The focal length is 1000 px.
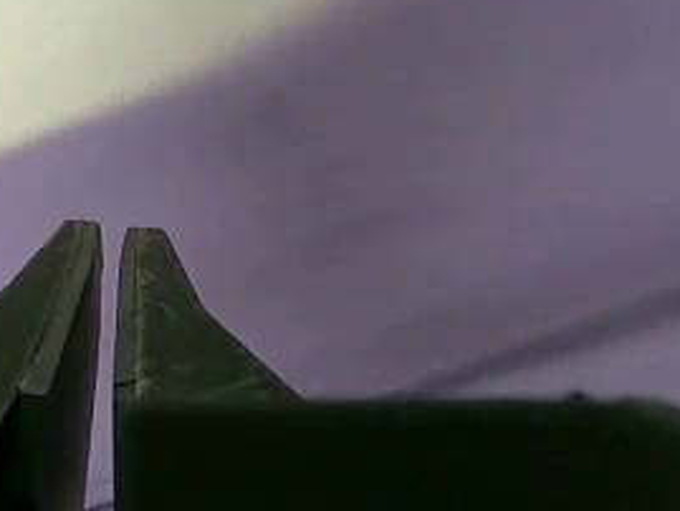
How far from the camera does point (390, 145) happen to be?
0.739ft

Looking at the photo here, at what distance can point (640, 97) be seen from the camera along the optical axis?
0.723 feet

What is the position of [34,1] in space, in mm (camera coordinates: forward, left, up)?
(207, 67, 56)

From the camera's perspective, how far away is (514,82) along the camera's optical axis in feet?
0.713

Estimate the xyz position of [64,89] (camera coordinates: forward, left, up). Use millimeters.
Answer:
(219, 63, 38)

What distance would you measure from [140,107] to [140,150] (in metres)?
0.011

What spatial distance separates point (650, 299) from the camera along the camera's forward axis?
0.824ft

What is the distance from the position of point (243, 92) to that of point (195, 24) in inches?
0.73

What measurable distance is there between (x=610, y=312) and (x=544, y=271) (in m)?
0.020

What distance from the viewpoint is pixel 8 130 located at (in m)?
0.224

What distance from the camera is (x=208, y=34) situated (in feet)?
0.695

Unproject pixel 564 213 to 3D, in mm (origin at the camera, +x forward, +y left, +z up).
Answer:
(236, -49, 10)

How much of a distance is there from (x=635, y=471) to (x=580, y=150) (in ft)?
0.646

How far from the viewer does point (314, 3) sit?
0.680ft

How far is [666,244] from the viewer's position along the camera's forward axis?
24.2cm

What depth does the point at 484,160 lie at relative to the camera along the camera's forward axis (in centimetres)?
22.8
